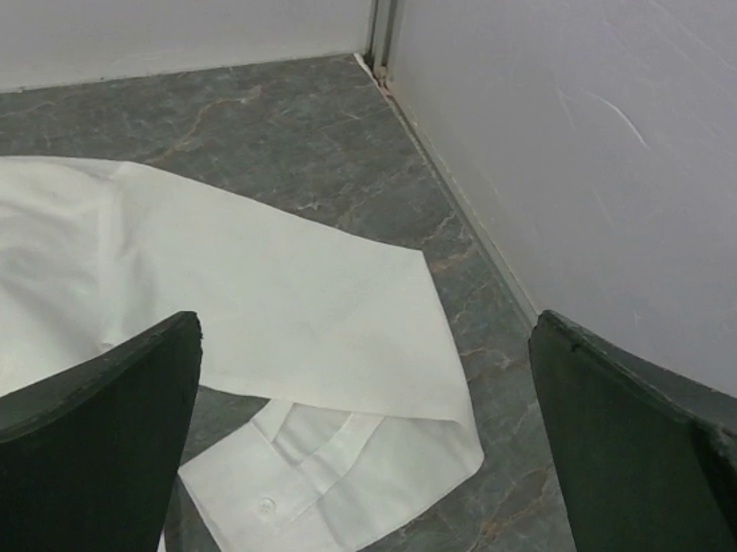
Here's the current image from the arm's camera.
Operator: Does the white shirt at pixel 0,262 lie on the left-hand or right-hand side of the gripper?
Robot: left
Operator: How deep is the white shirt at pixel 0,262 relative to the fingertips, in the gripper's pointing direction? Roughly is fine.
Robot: 20 centimetres
